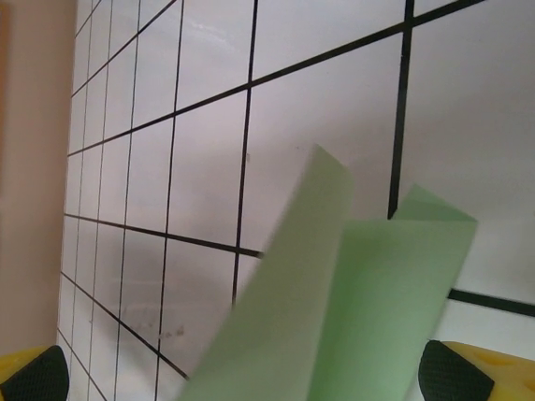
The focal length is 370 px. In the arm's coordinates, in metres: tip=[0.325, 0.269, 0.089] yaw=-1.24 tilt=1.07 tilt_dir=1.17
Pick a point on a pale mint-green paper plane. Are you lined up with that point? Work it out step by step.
Pale mint-green paper plane: pixel (383, 284)
Going straight down, the gripper lands at: (407, 337)
Gap right in the image ≈ -0.008 m
Gap up in the image ≈ 0.020 m
Image right, in the arm's axes = (cos(yaw), sin(yaw)) = (cos(-1.24), sin(-1.24)) = (0.325, -0.946)
Image up, in the arm's axes = (-sin(yaw), cos(yaw)) = (0.946, 0.325)
Move = gap right · image right + gap up · image up = -0.008 · (0.325, -0.946) + 0.020 · (0.946, 0.325) = (0.016, 0.014) m
Goal = tip + move = (0.325, 0.269) + (0.016, 0.014) = (0.341, 0.283) m
Distance to move = √(0.016² + 0.014²) = 0.021 m
Lined up (within 0.02 m)? 0.021 ≥ 0.02, so no
